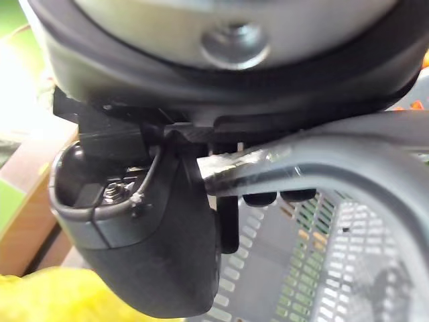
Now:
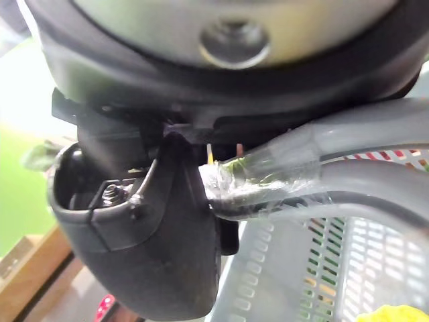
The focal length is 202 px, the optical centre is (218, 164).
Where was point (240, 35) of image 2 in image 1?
moved
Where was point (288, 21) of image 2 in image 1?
moved
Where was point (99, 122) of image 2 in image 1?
moved
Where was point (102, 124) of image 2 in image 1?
moved
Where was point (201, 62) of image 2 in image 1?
moved
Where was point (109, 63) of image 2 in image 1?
moved
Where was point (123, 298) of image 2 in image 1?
on the gripper
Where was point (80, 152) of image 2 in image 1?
on the gripper
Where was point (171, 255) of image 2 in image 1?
on the gripper
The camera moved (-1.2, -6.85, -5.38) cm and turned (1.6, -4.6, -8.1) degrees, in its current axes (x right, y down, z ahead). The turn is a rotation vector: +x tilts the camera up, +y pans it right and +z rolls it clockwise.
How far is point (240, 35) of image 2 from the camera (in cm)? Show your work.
In image 1: it moved, so can't triangulate
Estimated depth ≈ 4.6 cm
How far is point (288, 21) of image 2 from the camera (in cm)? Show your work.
In image 1: it moved, so can't triangulate
Estimated depth ≈ 4.2 cm
